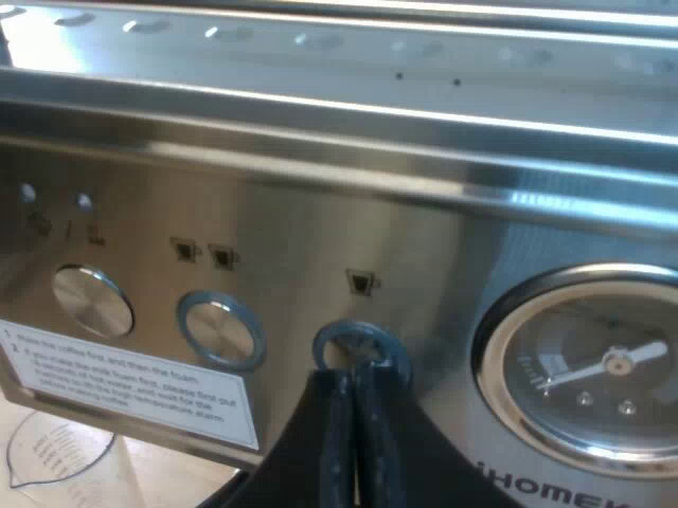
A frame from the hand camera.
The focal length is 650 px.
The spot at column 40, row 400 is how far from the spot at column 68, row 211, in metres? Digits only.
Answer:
0.072
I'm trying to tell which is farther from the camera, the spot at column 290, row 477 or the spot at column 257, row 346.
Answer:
spot at column 257, row 346
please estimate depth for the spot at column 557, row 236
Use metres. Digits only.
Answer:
0.094
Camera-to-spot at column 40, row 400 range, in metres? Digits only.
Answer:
0.173
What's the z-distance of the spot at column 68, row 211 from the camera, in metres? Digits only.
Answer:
0.125
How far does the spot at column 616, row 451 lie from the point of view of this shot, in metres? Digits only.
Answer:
0.116
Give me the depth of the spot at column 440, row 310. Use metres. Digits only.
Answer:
0.109
